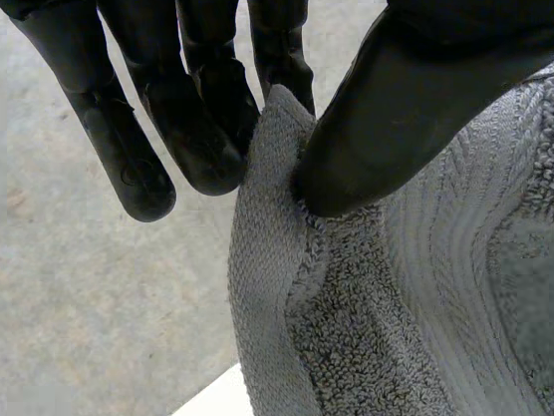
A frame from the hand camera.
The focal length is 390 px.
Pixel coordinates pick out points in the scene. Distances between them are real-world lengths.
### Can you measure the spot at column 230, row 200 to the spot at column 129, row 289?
approximately 22.3 centimeters

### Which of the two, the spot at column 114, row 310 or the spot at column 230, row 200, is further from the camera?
the spot at column 230, row 200

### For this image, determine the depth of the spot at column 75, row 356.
approximately 55.9 centimeters

